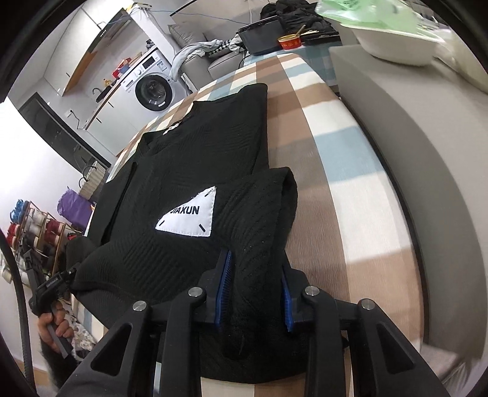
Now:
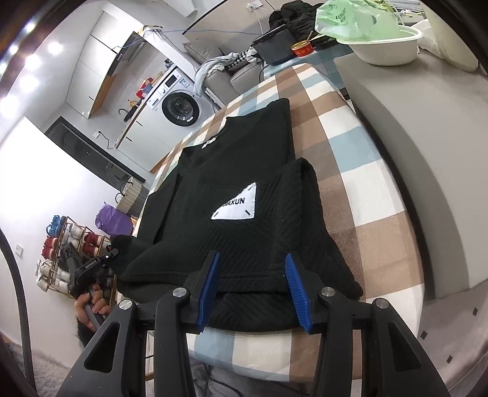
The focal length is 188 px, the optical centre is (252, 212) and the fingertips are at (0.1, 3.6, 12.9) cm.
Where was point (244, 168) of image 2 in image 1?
[204, 162]
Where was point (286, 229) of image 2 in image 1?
[250, 263]
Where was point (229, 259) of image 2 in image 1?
[176, 287]
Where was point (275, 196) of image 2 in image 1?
[241, 211]
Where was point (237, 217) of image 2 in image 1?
[188, 233]
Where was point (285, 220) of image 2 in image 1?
[250, 248]
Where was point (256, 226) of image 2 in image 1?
[212, 248]
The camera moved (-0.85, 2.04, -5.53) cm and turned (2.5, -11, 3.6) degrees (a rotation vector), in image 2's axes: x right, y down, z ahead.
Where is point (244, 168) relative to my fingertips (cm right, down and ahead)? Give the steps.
Match in image 1: (204, 162)
Lens distortion: small
Without the rotation = (204, 162) rotated by (-2.5, 11, -3.6) degrees = (239, 174)
Shift in y = 174 - 168 = 6 px, too small to triangulate
Depth ~ 29.9 cm
Right of the camera ~ -1.4 cm
Down from the camera ~ -7.1 cm
Offset = (right, down, depth) - fingertips = (-1.4, -7.1, 29.9) - (0.1, 3.6, 12.9) = (-1.5, -10.7, 17.0) cm
Between the fingers? no
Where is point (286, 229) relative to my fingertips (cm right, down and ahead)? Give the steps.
Match in image 1: (250, 263)
Lens distortion: small
Without the rotation = (250, 263) rotated by (-2.5, 11, -3.6) degrees = (290, 272)
Shift in y = 272 - 229 = 43 px
Pixels from centre = 272 - 212 = 60 px
Depth = (focal length * move down - pixels from centre * move ahead) / shift = (188 * 2.04 - 60 * (-5.53)) / 43 = (383.52 - (-331.8)) / 43 = 715.32 / 43 = 16.6 cm
Right of the camera = (x - centre x) * depth / focal length = (286 - 252) * 16.6 / 188 = 3.0 cm
Down from the camera = (y - centre y) * depth / focal length = (229 - 212) * 16.6 / 188 = 1.5 cm
Offset = (right, down, depth) - fingertips = (3.0, 1.5, 16.6) - (0.1, 3.6, 12.9) = (2.9, -2.1, 3.7) cm
Between the fingers? no
